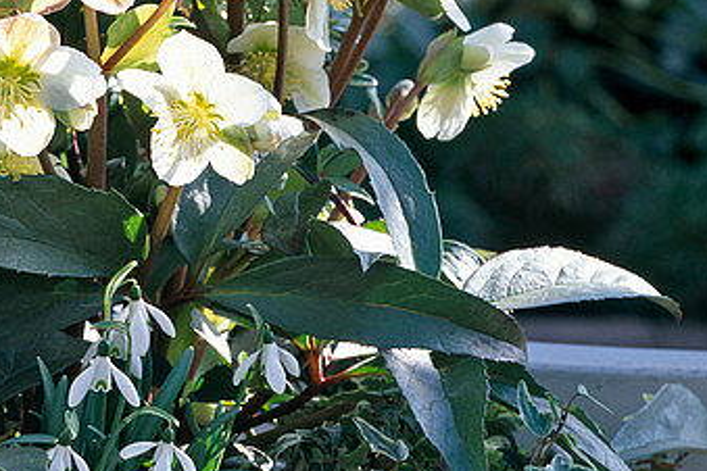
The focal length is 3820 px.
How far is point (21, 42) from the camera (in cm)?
137.3
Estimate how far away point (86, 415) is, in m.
1.40
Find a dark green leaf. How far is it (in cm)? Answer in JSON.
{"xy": [363, 307], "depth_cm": 138.7}
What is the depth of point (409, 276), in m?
1.39
